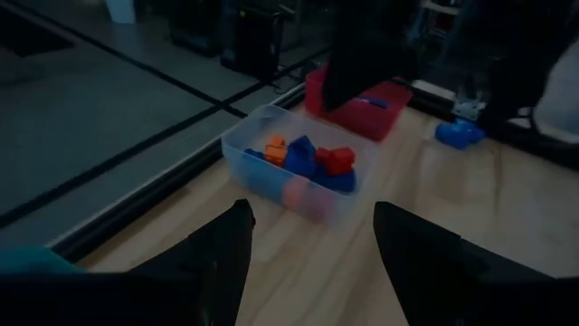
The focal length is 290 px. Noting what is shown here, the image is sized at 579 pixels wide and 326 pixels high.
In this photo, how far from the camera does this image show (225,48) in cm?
264.9

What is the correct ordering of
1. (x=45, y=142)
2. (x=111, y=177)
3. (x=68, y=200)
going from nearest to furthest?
(x=68, y=200) → (x=111, y=177) → (x=45, y=142)

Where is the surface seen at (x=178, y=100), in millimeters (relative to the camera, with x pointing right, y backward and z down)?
(-833, -2150, -483)

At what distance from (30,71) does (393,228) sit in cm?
285.5

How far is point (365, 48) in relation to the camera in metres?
0.228

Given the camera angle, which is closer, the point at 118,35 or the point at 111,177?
the point at 111,177

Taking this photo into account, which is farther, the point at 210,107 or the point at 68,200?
the point at 210,107

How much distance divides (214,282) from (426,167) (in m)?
0.503

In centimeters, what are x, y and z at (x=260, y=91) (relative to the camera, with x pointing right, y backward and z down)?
(-26.3, -243.5, -62.0)

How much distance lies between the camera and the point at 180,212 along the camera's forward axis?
1.176ft

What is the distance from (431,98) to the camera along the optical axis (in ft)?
2.253

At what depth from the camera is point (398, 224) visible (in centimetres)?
8.9

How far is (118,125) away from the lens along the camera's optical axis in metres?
1.823

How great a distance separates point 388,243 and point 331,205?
25.0 centimetres

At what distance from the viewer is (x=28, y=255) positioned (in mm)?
233

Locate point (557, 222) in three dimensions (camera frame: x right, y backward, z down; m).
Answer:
(0.409, -0.446, 0.087)

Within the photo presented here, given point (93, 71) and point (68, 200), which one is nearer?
point (68, 200)

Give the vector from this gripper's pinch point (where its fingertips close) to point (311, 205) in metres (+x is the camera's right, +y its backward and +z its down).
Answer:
(0.014, -0.251, 0.029)

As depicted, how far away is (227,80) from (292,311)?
8.028 ft

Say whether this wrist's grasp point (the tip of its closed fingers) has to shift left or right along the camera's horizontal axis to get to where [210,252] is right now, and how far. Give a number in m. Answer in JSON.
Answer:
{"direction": "left", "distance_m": 0.029}

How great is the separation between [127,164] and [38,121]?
695 mm

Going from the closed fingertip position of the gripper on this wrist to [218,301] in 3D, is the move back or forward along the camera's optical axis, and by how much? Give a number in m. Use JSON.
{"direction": "back", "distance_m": 0.042}

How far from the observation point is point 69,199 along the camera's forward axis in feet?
4.444

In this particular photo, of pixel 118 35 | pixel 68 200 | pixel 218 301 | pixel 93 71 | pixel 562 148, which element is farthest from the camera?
pixel 118 35

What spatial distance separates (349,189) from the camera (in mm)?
420

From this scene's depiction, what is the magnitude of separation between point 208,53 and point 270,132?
2.682m

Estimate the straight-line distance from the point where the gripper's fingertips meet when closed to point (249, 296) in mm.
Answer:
223
